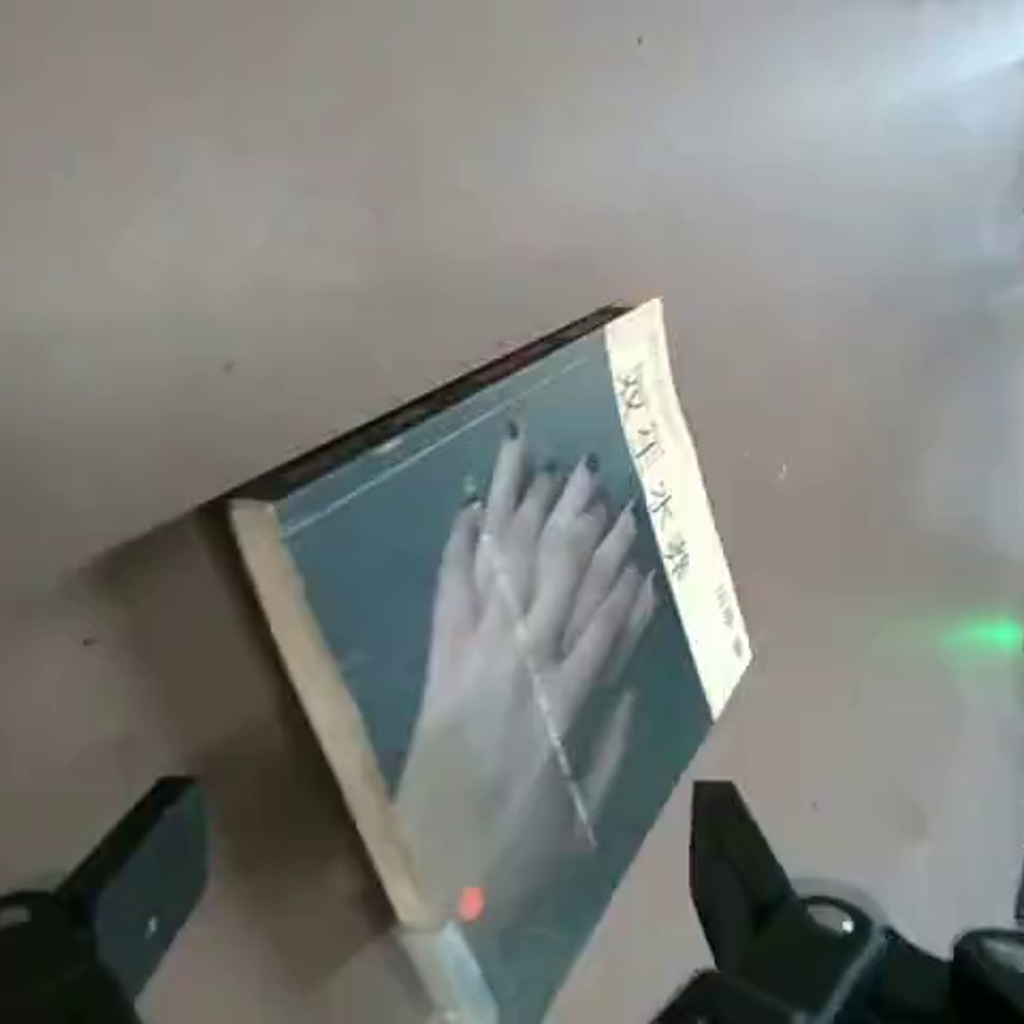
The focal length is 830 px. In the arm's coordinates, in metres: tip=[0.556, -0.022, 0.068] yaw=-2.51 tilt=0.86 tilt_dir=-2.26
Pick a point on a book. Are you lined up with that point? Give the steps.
Book: at (489, 574)
Spot straight below the gripper: (316, 758)
Error right in the picture ≈ 0.052 m
Error up in the picture ≈ 0.041 m
Picture right, in the arm's axes = (cos(yaw), sin(yaw)) = (cos(-2.51), sin(-2.51)) = (-0.807, -0.590)
Picture up, in the arm's axes = (-sin(yaw), cos(yaw)) = (0.590, -0.807)
Move = error right × picture right + error up × picture up = 0.052 × (-0.807, -0.590) + 0.041 × (0.590, -0.807) = (-0.018, -0.064) m
Goal = tip + move = (0.556, -0.022) + (-0.018, -0.064) = (0.538, -0.086) m
Length of the move = √((-0.018)² + (-0.064)²) = 0.066 m
Lined up (within 0.02 m)? 0.066 ≥ 0.02, so no
